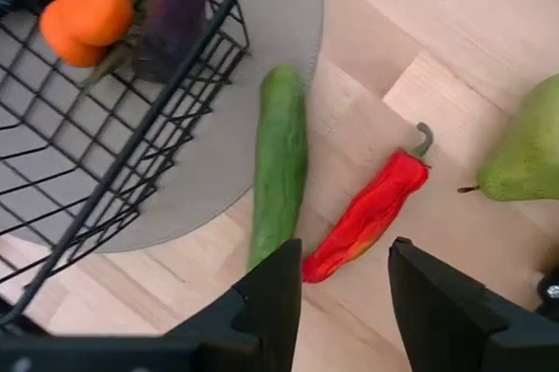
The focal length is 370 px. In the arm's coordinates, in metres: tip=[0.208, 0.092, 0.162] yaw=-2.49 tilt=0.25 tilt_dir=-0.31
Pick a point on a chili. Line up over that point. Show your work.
Chili: at (365, 216)
Going straight down, the gripper lands at: (367, 175)
Gap right in the picture ~ 0.000 m
Gap up in the picture ~ -0.023 m
Picture right, in the arm's axes = (cos(yaw), sin(yaw)) = (cos(-2.49), sin(-2.49)) = (-0.795, -0.606)
Picture up, in the arm's axes = (-sin(yaw), cos(yaw)) = (0.606, -0.795)
Move = gap right * picture right + gap up * picture up = 0.000 * (-0.795, -0.606) + (-0.023) * (0.606, -0.795) = (-0.014, 0.018) m
Target = tip + move = (0.208, 0.092) + (-0.014, 0.018) = (0.194, 0.110) m
Length of the move = sqrt((-0.014)**2 + 0.018**2) = 0.023 m
Lined up before the move (within 0.02 m)? 0.023 >= 0.02, so no
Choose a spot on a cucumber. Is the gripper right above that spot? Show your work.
Cucumber: at (278, 160)
Going straight down, the gripper lands at: (367, 175)
Gap right in the picture ~ -0.058 m
Gap up in the picture ~ 0.014 m
Picture right, in the arm's axes = (cos(yaw), sin(yaw)) = (cos(-2.49), sin(-2.49)) = (-0.795, -0.606)
Picture up, in the arm's axes = (-sin(yaw), cos(yaw)) = (0.606, -0.795)
Move = gap right * picture right + gap up * picture up = -0.058 * (-0.795, -0.606) + 0.014 * (0.606, -0.795) = (0.055, 0.024) m
Target = tip + move = (0.208, 0.092) + (0.055, 0.024) = (0.263, 0.116) m
Length of the move = sqrt(0.055**2 + 0.024**2) = 0.060 m
Lined up (within 0.02 m)? 0.060 >= 0.02, so no
